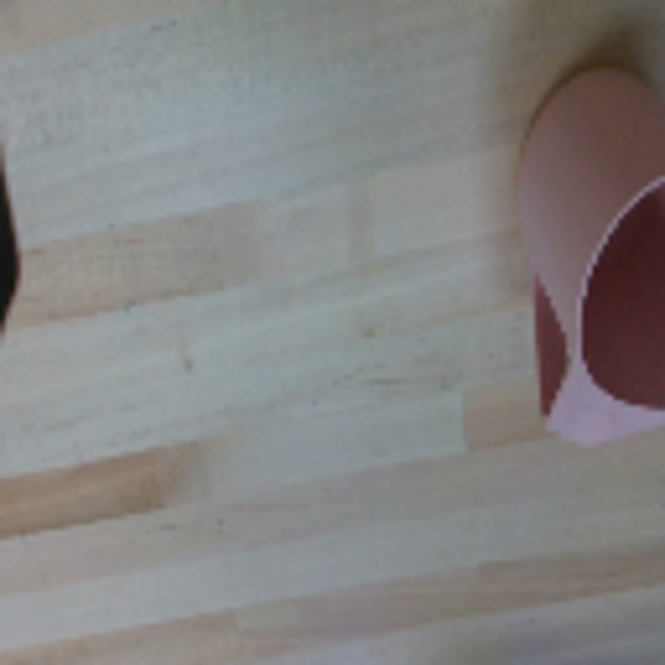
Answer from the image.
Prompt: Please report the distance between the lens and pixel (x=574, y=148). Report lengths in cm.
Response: I'd estimate 27.9 centimetres.

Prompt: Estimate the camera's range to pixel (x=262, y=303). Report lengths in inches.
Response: Estimated at 13.9 inches.

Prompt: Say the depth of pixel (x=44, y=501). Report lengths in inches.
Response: Estimated at 16.1 inches.

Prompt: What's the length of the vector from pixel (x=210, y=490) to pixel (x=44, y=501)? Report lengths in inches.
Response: Estimated: 4.1 inches.

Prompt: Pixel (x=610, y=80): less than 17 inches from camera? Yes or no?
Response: Yes.

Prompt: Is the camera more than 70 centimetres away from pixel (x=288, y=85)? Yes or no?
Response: No.

